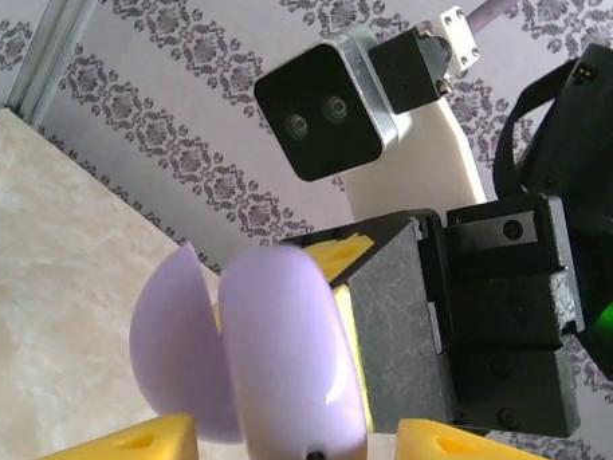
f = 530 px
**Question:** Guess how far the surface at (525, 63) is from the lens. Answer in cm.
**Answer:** Estimated at 58.8 cm.

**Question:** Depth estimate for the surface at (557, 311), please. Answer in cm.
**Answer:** Around 14.3 cm.

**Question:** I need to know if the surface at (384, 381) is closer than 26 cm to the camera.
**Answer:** Yep.

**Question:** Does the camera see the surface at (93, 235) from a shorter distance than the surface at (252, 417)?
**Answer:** Nope.

